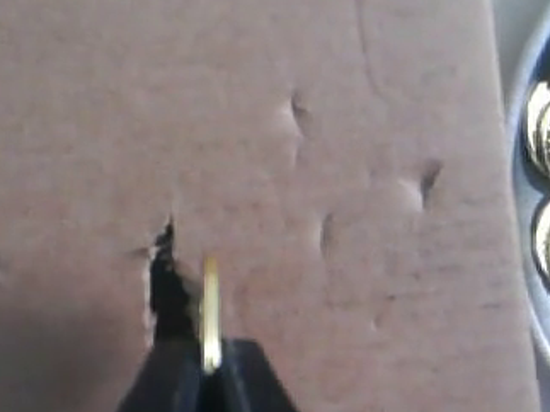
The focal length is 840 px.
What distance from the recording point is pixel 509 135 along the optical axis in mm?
255

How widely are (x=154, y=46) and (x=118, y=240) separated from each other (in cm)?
3.6

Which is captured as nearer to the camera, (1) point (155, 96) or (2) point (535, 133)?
(1) point (155, 96)

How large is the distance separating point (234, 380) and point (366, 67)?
0.074m

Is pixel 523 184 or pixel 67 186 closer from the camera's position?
pixel 67 186

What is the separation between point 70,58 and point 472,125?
74mm

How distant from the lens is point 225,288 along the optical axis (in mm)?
153

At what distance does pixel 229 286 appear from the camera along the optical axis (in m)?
0.153

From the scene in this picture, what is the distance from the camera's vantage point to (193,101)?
150mm

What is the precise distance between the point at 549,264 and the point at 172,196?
0.154m

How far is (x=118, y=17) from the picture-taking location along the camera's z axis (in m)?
0.148

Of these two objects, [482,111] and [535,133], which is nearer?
[482,111]

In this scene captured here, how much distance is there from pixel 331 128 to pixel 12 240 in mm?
61

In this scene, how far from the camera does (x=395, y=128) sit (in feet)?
0.512

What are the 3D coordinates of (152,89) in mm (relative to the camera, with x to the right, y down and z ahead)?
(-22, -21, 149)

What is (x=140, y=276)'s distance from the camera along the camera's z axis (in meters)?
0.150

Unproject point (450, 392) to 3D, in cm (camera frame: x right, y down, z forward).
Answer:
(3.2, 3.4, 15.9)

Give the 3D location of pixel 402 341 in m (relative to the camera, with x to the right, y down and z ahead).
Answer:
(0.023, 0.025, 0.158)

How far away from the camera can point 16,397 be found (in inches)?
5.81

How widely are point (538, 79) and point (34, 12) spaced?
0.169 metres

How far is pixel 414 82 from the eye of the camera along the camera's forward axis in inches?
6.15
